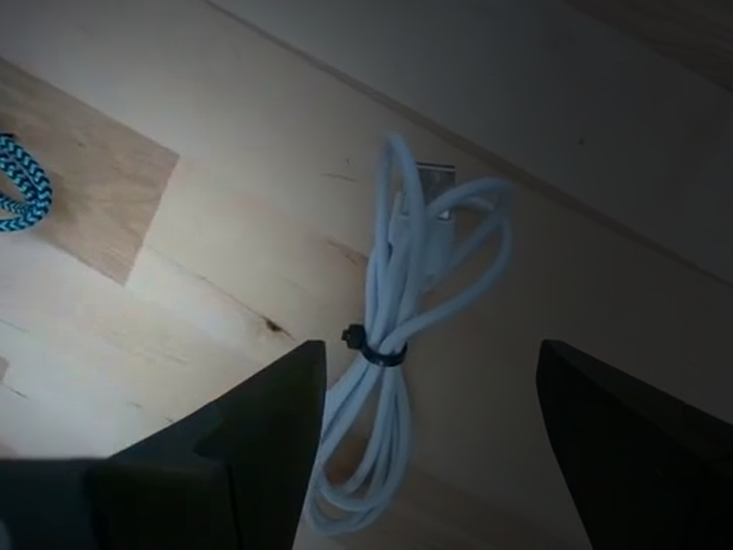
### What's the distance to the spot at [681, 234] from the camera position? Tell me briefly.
Its depth is about 13.6 cm.

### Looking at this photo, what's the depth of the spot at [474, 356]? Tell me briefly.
It's roughly 14.9 cm from the lens.

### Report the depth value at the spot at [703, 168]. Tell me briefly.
It's roughly 13.2 cm from the lens.

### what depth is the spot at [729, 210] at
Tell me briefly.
It's about 13.3 cm away.

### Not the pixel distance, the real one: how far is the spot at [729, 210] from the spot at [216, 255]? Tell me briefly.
It comes to 15.0 cm.

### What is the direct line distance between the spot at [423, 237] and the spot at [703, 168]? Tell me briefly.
Straight line: 8.4 cm.

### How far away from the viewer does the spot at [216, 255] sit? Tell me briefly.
Somewhere near 15.5 cm.

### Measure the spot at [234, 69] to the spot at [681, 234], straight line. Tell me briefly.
Straight line: 13.7 cm.

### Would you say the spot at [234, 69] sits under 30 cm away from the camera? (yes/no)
yes

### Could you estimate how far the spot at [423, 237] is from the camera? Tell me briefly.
Estimated at 11.7 cm.

